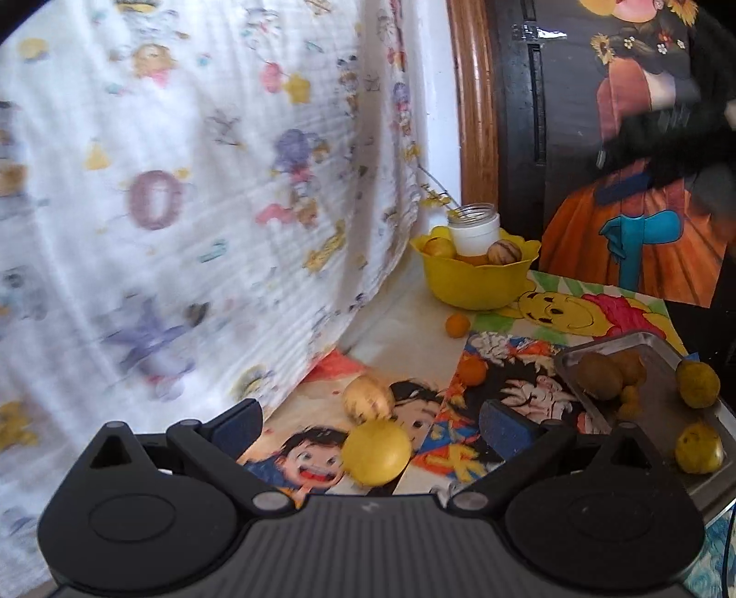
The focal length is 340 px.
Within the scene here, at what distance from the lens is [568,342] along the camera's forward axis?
429mm

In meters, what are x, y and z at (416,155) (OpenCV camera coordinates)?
(0.071, -0.259, 0.492)

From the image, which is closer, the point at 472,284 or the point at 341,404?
the point at 341,404

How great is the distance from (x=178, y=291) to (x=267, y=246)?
7.8cm

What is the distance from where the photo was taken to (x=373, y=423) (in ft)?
0.898

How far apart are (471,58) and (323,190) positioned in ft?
1.583

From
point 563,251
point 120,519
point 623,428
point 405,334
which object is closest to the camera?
point 120,519

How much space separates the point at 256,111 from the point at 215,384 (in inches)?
7.62

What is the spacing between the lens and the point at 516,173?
747mm

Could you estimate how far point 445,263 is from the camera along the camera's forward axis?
1.589ft

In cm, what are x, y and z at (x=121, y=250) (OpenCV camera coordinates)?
(-13.2, -3.6, 14.2)

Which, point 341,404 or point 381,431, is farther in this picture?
point 341,404

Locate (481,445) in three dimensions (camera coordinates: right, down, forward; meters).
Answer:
(0.107, 0.122, 0.303)

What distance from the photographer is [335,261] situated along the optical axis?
322 mm

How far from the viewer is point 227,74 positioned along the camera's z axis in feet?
0.556

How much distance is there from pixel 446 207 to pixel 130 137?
0.467 meters

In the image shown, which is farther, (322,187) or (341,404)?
(341,404)

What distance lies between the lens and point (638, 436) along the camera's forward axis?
0.226ft

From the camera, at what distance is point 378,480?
0.257 meters

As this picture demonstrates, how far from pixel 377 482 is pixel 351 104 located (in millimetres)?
343

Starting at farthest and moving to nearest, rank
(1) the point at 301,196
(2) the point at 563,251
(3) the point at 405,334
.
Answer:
(2) the point at 563,251 → (3) the point at 405,334 → (1) the point at 301,196

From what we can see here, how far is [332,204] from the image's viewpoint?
298 millimetres

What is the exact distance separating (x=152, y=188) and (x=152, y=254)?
38 millimetres
